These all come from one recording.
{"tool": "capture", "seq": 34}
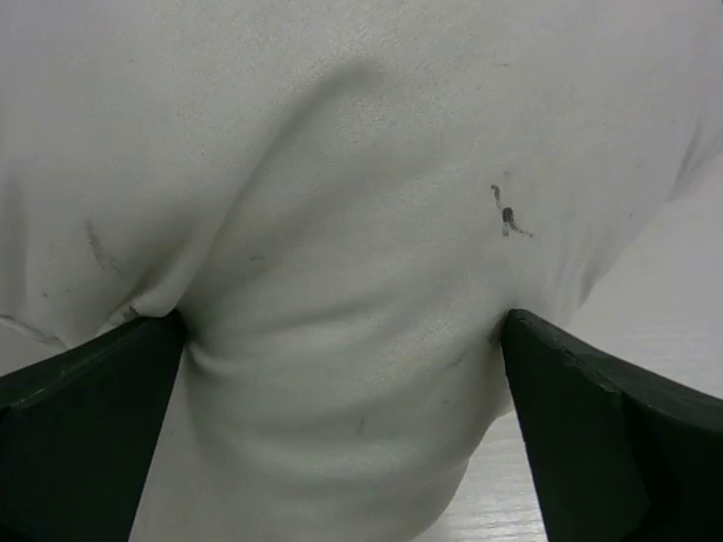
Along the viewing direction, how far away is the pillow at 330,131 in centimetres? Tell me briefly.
Its depth is about 11.0 cm.
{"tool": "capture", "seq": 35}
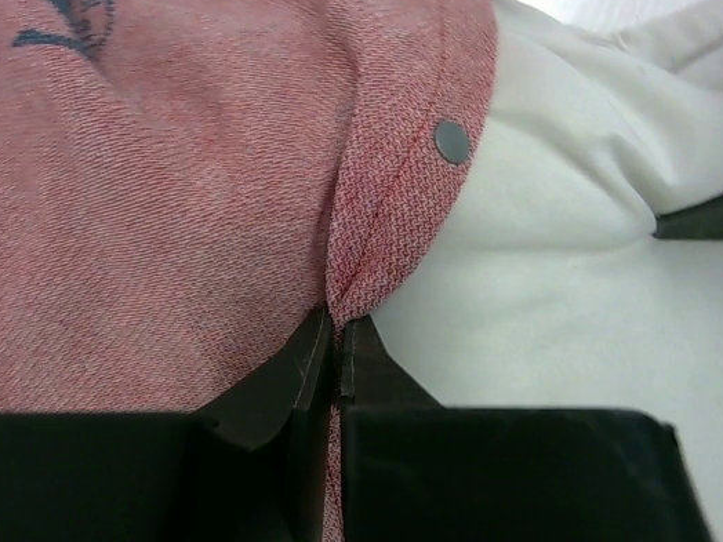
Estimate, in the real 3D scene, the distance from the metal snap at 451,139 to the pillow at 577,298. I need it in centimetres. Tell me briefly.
It's about 6.3 cm.
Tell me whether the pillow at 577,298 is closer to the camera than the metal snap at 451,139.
No.
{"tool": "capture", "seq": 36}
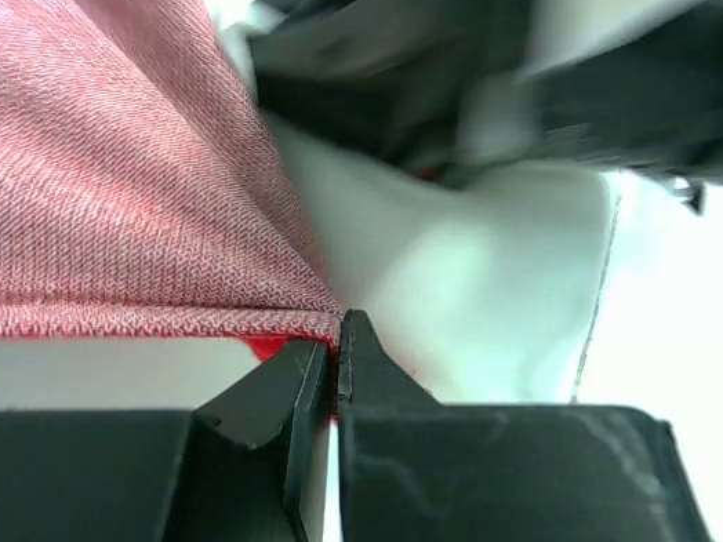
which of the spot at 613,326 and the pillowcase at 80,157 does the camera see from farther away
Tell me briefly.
the spot at 613,326
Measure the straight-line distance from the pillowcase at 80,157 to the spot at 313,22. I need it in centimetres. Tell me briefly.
I get 6.8 cm.
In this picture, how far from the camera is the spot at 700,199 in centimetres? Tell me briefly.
Estimated at 61.9 cm.
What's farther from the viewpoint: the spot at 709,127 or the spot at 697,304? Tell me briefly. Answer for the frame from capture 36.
The spot at 697,304, by depth.
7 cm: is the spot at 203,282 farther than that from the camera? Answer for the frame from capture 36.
Yes.
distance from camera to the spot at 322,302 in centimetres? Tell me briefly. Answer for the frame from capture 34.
About 12.3 cm.
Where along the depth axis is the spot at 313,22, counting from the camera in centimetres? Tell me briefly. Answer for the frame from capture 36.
Close to 13.7 cm.
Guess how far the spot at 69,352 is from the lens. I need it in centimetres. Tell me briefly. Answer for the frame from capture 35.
The depth is 13.3 cm.
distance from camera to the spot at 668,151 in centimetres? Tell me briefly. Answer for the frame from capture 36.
Roughly 13.4 cm.
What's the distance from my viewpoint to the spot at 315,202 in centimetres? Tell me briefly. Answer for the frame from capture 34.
About 11.5 cm from the camera.
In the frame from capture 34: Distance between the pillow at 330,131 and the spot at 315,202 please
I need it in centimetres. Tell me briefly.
1.5 cm or so.
